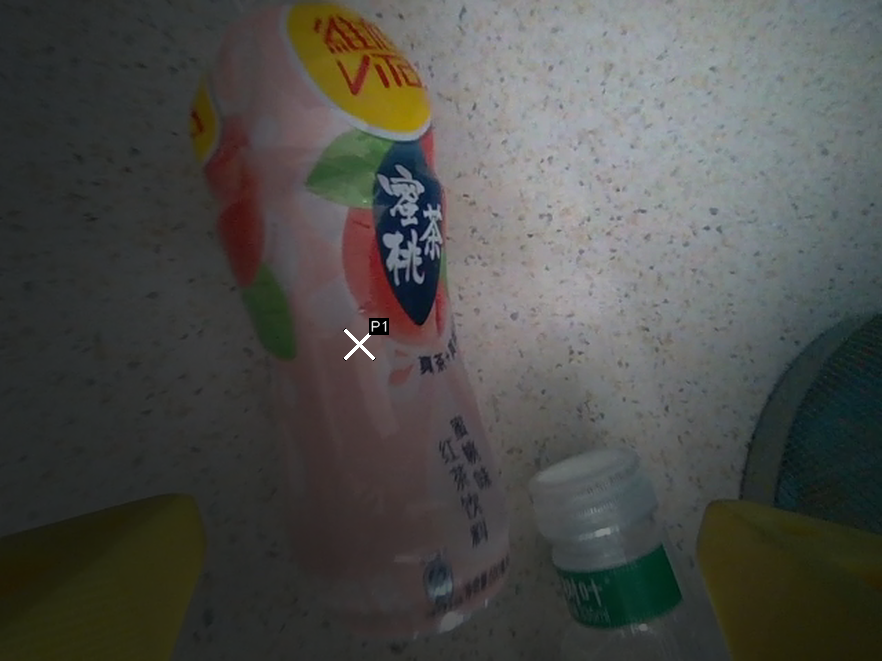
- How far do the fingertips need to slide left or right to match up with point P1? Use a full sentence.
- The lateral move that lines the hand up with point P1 is 0.9 in left.
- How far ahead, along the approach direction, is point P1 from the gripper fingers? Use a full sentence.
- For the fingertips to be even with point P1, the arm must advance 2.1 in.
